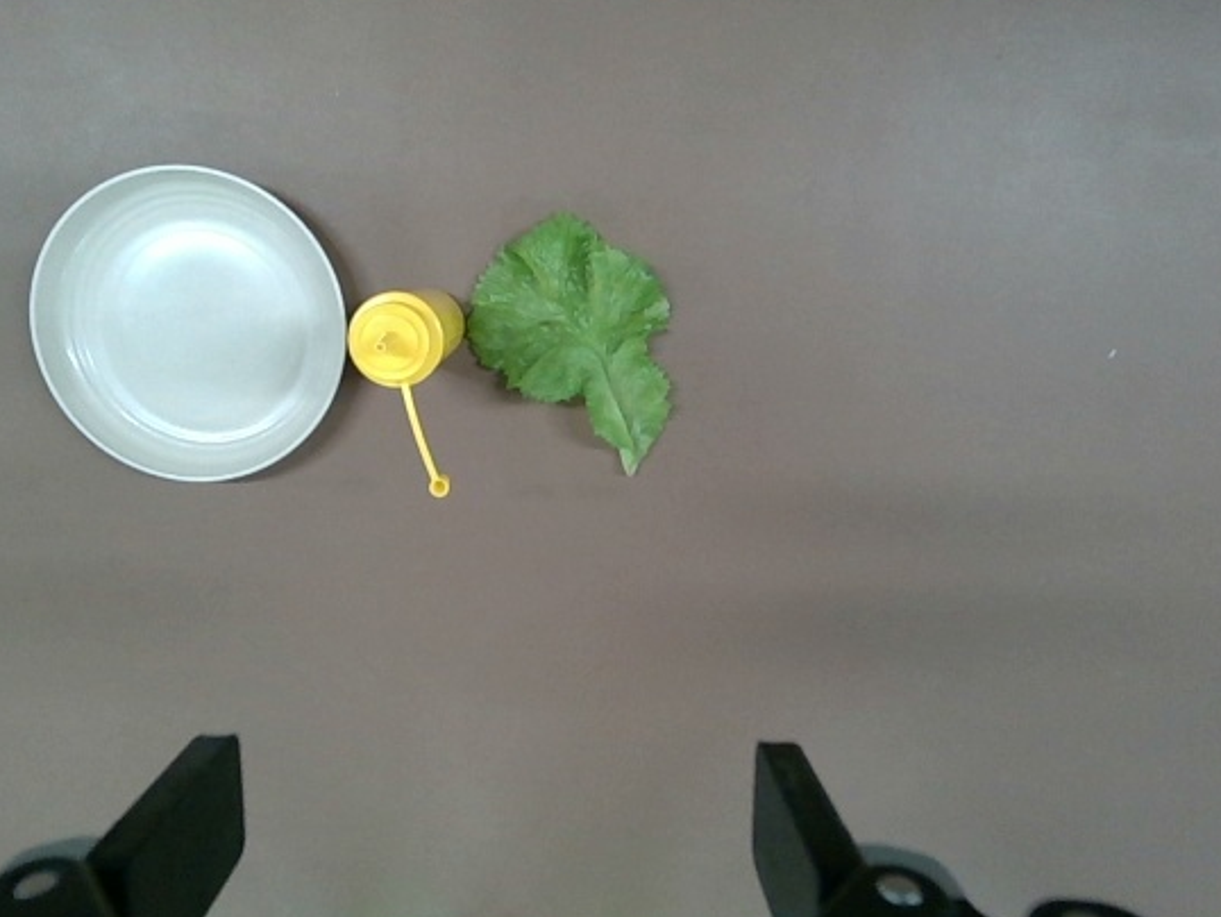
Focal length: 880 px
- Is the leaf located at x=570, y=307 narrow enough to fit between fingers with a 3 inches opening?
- no
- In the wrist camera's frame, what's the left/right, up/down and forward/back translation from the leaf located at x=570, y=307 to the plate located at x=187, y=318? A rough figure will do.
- left by 10 inches / down by 0 inches / forward by 0 inches
